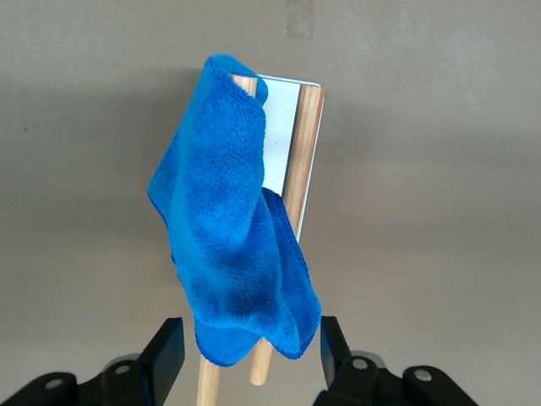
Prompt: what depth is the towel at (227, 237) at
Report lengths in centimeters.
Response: 17.7 centimeters.

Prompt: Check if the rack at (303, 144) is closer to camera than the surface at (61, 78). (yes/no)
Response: Yes.

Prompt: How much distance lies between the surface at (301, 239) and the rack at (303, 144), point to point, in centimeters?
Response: 16.4 centimeters.

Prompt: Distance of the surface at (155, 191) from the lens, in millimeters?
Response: 267 millimeters.

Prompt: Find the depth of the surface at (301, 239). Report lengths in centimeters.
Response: 34.3 centimeters.

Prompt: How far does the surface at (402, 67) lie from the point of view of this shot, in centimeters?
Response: 28.9 centimeters.

